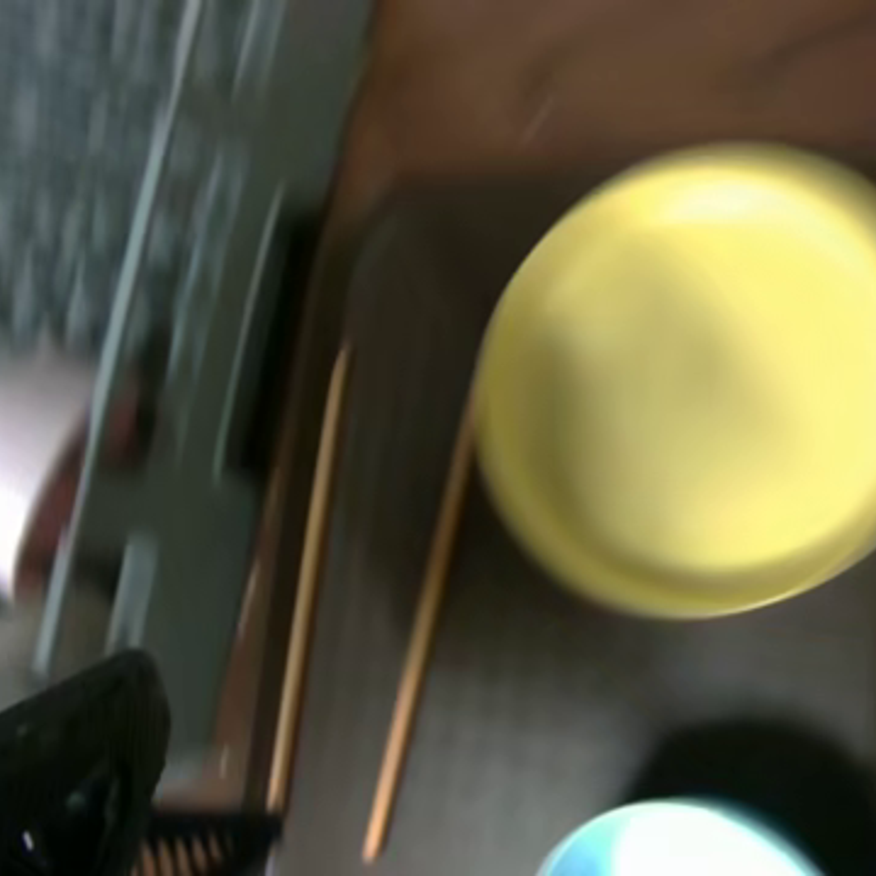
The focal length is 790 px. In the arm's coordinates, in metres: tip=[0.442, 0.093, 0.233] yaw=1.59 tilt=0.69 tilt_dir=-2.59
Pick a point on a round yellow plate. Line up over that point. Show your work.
Round yellow plate: at (716, 368)
Where the gripper would land: (782, 605)
Error right in the picture ≈ -0.023 m
Error up in the picture ≈ 0.097 m
Picture right, in the arm's axes = (cos(yaw), sin(yaw)) = (cos(1.59), sin(1.59)) = (-0.019, 1.000)
Picture up, in the arm's axes = (-sin(yaw), cos(yaw)) = (-1.000, -0.019)
Move = error right × picture right + error up × picture up = -0.023 × (-0.019, 1.000) + 0.097 × (-1.000, -0.019) = (-0.097, -0.025) m
Target = tip + move = (0.442, 0.093) + (-0.097, -0.025) = (0.345, 0.068) m
Length of the move = √((-0.097)² + (-0.025)²) = 0.100 m
Lined up to begin with (within 0.02 m)? 0.100 ≥ 0.02, so no
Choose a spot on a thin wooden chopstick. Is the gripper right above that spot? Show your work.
Thin wooden chopstick: at (446, 524)
Where the gripper would land: (782, 605)
Error right in the picture ≈ -0.153 m
Error up in the picture ≈ 0.033 m
Picture right, in the arm's axes = (cos(yaw), sin(yaw)) = (cos(1.59), sin(1.59)) = (-0.019, 1.000)
Picture up, in the arm's axes = (-sin(yaw), cos(yaw)) = (-1.000, -0.019)
Move = error right × picture right + error up × picture up = -0.153 × (-0.019, 1.000) + 0.033 × (-1.000, -0.019) = (-0.030, -0.154) m
Target = tip + move = (0.442, 0.093) + (-0.030, -0.154) = (0.412, -0.061) m
Length of the move = √((-0.030)² + (-0.154)²) = 0.157 m
Lined up (within 0.02 m)? 0.157 ≥ 0.02, so no
